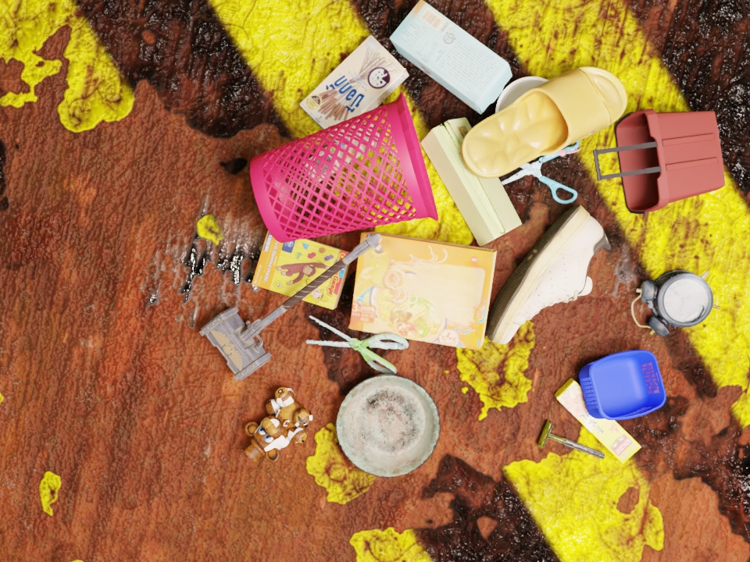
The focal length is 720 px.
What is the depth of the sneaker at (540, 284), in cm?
107.1
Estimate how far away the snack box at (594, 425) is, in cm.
110.5
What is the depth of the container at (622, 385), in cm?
107.2
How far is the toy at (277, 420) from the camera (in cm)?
108.4
